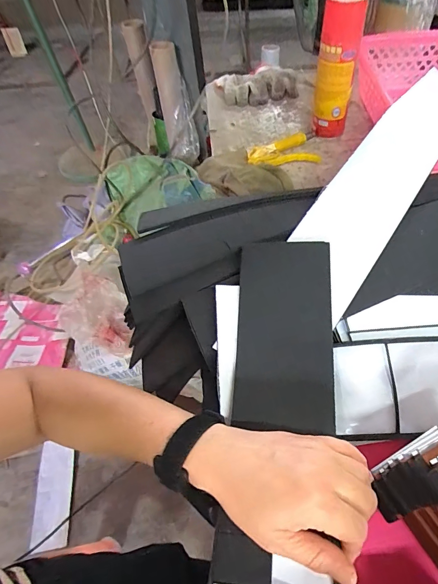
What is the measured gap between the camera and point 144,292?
0.403 m

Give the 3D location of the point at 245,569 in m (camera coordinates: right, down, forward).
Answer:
(0.020, 0.211, 0.235)

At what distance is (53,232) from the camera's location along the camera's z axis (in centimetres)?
174.9

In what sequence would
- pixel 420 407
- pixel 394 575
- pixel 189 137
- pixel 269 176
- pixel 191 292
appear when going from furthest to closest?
pixel 189 137, pixel 269 176, pixel 191 292, pixel 420 407, pixel 394 575

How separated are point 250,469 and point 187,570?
287mm

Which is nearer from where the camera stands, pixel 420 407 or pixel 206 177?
pixel 420 407

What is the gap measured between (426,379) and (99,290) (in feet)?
3.005

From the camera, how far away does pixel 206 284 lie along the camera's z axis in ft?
1.288

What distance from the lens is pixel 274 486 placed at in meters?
0.219

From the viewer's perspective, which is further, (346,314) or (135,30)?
(135,30)

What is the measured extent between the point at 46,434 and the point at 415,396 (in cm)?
36.2

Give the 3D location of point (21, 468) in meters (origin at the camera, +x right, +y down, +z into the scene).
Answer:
(-0.591, 0.541, 1.031)

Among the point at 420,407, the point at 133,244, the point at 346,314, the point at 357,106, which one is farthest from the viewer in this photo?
the point at 357,106

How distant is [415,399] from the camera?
305mm

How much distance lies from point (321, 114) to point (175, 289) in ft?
1.528

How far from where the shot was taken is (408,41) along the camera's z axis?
28.53 inches

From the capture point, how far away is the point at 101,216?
56.20 inches

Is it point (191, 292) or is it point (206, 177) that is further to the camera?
point (206, 177)

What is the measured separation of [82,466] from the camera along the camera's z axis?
0.998m

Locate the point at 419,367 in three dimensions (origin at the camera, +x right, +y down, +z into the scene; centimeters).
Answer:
(20.2, 7.8, 31.8)

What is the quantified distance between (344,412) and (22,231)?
1.914 metres

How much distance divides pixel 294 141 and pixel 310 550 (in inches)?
25.44

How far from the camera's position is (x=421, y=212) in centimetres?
40.3
